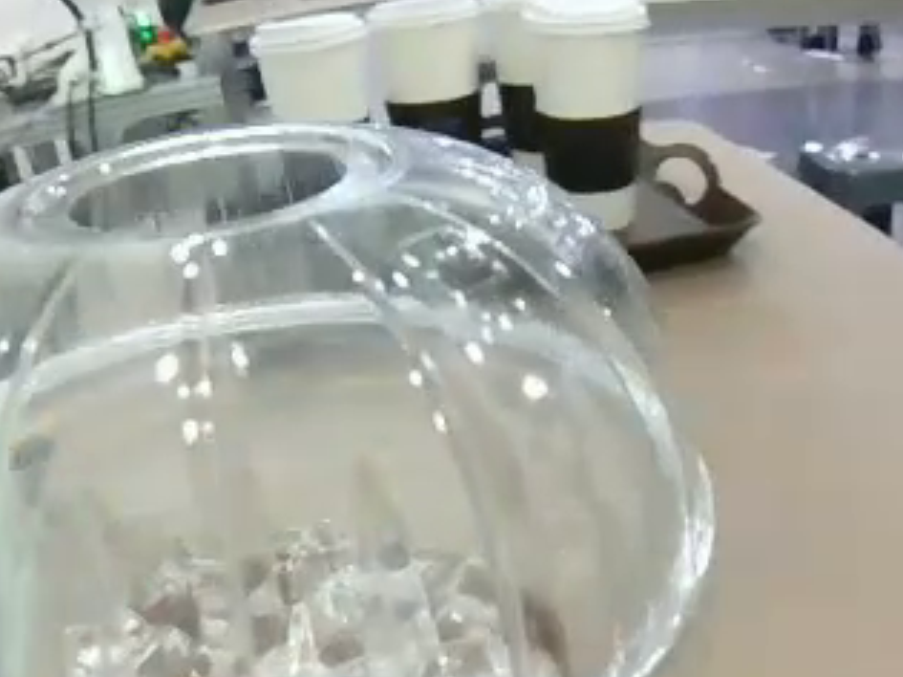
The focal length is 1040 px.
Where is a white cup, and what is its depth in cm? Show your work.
Pixel: (428, 58)
Endpoints: (378, 69), (476, 65)
Apparent size = sqrt((476 - 378)^2 + (69 - 65)^2) = 98 px
Actual size ≈ 7.6 cm
Depth = focal length * actual size / apparent size = 1040 * 7.6 / 98 = 80.7 cm
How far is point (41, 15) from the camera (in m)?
2.41
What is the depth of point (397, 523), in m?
0.10
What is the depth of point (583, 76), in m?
0.68
